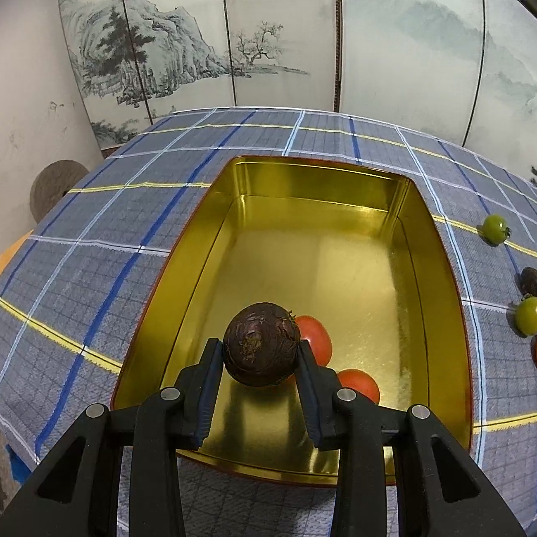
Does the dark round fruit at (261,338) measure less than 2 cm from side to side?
no
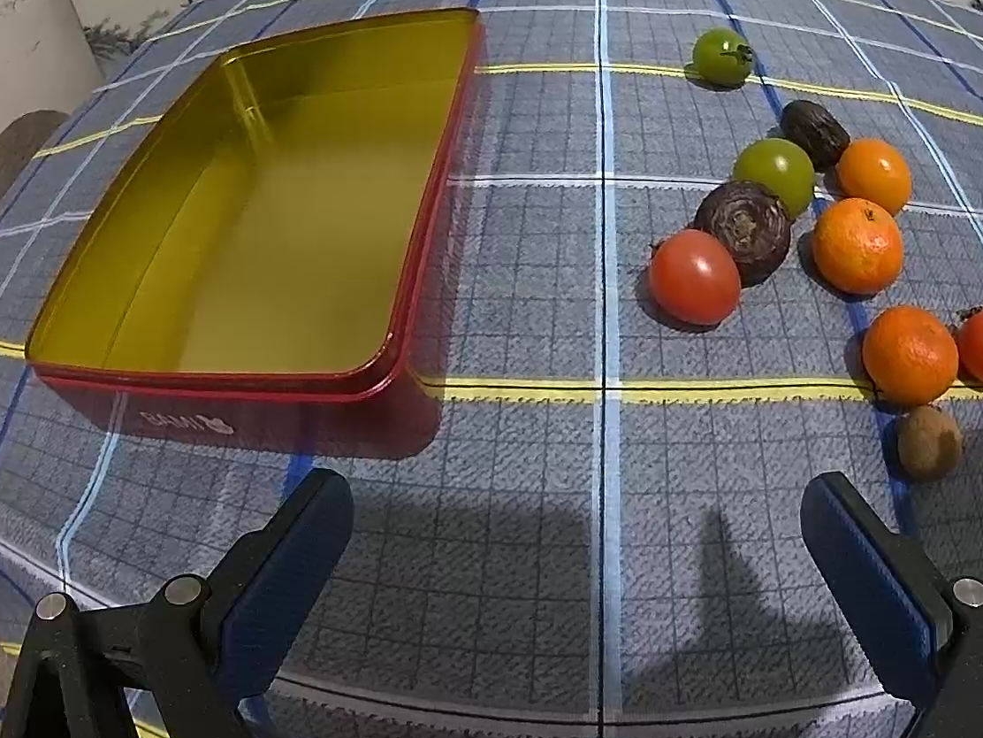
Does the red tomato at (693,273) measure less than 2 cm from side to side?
no
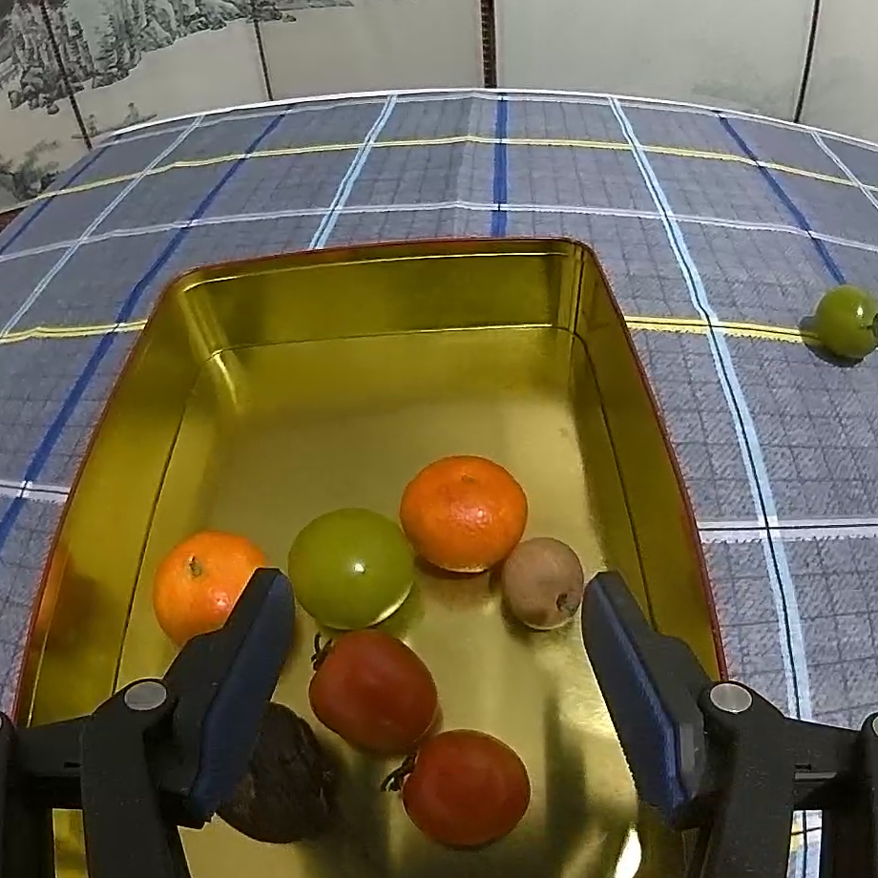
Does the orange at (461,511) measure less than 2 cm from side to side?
no
